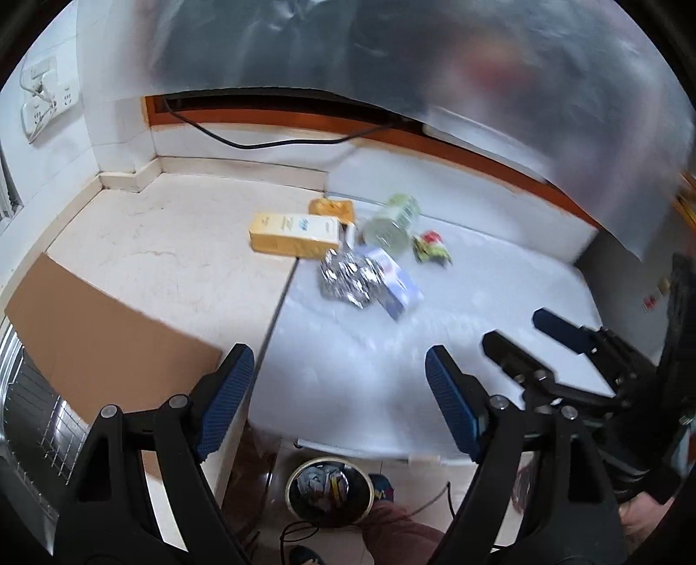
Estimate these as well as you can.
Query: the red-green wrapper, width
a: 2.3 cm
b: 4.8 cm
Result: b: 4.8 cm
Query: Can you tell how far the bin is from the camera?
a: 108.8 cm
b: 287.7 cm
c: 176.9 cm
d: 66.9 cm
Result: d: 66.9 cm
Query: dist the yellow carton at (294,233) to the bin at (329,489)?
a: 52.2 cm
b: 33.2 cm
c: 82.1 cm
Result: c: 82.1 cm
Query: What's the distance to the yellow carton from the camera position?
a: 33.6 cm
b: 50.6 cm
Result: a: 33.6 cm
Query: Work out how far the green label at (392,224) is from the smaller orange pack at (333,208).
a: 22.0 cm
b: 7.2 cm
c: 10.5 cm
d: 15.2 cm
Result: c: 10.5 cm
